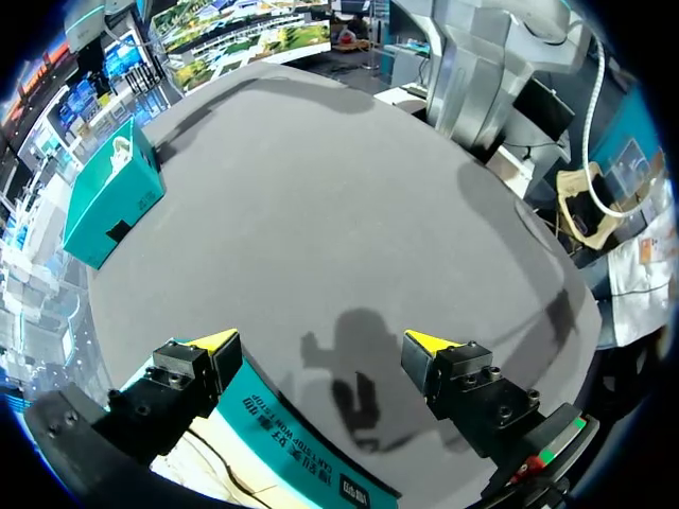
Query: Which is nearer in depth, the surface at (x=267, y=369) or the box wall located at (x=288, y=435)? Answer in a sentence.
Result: Of the surface at (x=267, y=369) and the box wall located at (x=288, y=435), the lower depth value goes to the box wall located at (x=288, y=435).
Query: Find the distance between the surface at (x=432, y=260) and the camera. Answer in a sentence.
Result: The surface at (x=432, y=260) lies at roughly 12.9 in from the camera.
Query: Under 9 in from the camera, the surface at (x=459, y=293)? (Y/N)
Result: N
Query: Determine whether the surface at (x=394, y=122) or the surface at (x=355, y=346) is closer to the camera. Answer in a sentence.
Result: When the surface at (x=394, y=122) and the surface at (x=355, y=346) are compared by distance to the camera, the closer is the surface at (x=355, y=346).
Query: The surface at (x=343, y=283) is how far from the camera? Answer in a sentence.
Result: The surface at (x=343, y=283) sits 12.7 in from the camera.
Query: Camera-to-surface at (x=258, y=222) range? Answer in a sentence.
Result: The surface at (x=258, y=222) appears at a camera distance of 14.5 in.
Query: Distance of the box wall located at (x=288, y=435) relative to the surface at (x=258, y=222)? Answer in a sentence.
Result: Measured point to point, the surface at (x=258, y=222) and the box wall located at (x=288, y=435) are 13.0 in apart.
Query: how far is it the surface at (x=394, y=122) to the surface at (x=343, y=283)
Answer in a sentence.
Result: In the real scene, the surface at (x=394, y=122) and the surface at (x=343, y=283) are separated by 16.2 in, point to point.
